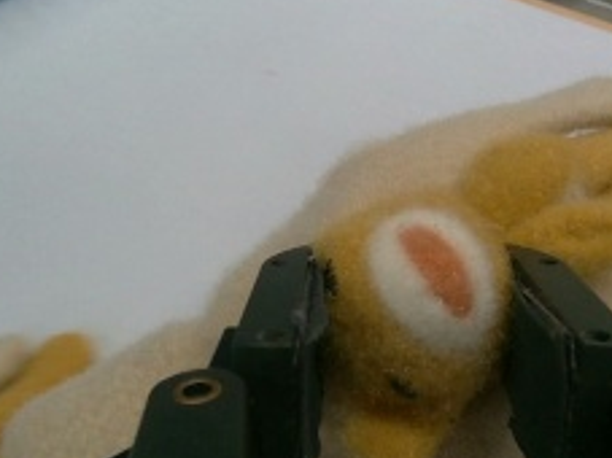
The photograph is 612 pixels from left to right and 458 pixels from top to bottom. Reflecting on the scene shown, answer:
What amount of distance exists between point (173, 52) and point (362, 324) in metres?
0.266

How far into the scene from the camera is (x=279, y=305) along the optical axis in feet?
0.266

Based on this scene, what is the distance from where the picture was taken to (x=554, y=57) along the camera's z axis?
292 mm

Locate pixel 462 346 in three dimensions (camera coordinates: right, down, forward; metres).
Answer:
(0.022, 0.016, 0.079)

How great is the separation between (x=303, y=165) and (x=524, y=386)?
0.186 meters

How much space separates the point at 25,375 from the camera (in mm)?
191

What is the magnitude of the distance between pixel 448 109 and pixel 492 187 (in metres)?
0.180

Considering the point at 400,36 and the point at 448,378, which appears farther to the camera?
the point at 400,36

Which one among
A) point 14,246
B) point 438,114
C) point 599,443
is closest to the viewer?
point 599,443

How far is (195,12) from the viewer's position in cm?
33.7

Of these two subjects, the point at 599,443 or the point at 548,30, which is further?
the point at 548,30

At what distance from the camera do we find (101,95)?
0.296 metres

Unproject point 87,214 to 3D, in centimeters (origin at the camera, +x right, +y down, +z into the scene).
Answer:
(-8.8, -0.6, 24.8)

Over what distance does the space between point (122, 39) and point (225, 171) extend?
119 mm

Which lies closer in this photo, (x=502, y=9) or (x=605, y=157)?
(x=605, y=157)

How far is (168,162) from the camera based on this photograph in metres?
0.263

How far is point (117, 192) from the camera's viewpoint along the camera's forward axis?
25.4cm

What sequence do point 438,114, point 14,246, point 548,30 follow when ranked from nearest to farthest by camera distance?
point 14,246, point 438,114, point 548,30

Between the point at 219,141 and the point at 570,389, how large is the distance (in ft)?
0.727

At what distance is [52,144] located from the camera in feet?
0.908

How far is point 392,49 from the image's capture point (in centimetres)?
30.4

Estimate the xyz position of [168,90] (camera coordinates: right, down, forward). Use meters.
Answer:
(-0.066, -0.067, 0.296)

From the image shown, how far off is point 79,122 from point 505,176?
0.232 m
